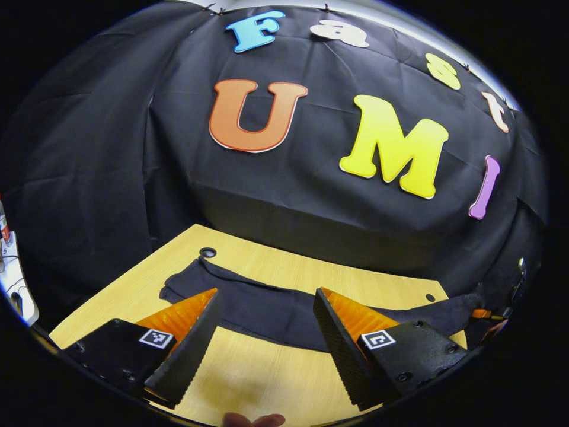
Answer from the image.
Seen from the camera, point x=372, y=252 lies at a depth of 642 mm.
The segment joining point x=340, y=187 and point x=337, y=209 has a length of 85 mm.
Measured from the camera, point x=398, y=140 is 501 mm away.
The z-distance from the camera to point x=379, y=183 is 558 mm.
